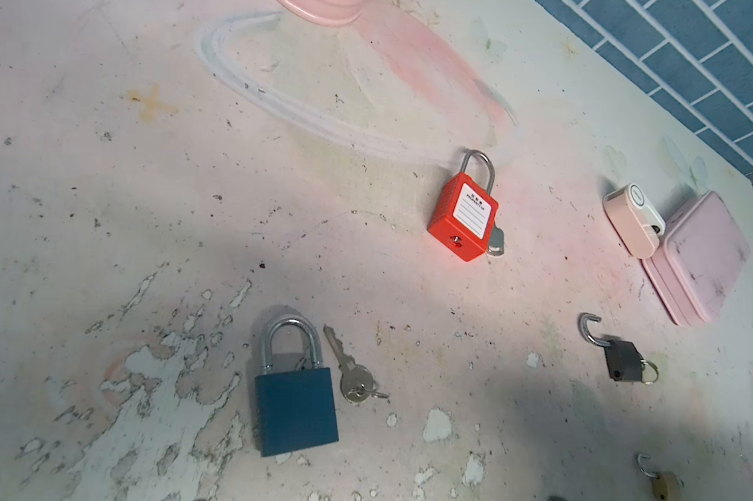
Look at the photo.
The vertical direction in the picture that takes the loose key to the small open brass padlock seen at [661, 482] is down.
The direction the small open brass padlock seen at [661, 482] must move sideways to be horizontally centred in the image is left.
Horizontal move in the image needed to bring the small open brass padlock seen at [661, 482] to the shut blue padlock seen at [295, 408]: left.
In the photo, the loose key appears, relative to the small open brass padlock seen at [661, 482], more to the left.
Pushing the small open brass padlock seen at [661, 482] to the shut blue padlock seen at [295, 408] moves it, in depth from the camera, closer
